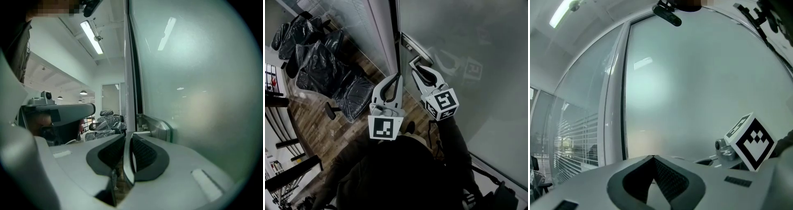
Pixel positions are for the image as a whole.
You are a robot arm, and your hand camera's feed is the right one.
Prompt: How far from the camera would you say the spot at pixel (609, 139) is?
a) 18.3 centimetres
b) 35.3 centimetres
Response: a

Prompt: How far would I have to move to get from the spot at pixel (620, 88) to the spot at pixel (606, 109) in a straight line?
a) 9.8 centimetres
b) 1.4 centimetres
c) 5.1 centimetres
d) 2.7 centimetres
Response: a

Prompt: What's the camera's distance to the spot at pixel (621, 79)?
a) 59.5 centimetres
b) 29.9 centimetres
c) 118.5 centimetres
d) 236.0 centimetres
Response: b

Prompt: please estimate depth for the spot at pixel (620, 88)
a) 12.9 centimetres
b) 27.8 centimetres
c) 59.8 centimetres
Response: b

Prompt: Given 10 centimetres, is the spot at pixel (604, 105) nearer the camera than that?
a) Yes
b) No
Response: b

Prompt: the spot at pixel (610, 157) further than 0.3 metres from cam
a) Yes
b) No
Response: b

